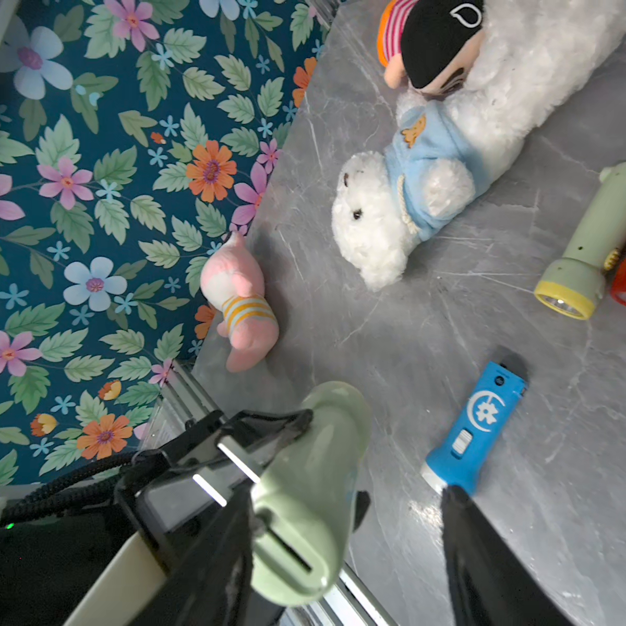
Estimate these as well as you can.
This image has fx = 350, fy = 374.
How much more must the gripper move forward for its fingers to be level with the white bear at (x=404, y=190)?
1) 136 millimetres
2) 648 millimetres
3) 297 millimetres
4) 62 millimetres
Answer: 3
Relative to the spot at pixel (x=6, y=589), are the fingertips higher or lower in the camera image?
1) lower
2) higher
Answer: 2
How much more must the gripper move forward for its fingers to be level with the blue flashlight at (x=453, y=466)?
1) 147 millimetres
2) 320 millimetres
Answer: 1
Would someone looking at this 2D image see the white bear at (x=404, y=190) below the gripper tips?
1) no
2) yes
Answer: 1
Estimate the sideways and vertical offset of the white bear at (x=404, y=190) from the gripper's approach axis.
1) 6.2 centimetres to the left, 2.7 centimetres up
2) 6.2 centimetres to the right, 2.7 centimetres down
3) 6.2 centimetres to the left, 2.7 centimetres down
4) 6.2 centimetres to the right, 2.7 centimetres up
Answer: 4
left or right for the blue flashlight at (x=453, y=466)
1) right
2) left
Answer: 1
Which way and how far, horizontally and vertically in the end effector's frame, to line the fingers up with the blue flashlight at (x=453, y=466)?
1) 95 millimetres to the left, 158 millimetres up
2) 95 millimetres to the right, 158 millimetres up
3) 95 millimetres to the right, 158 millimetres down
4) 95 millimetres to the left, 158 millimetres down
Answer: 3
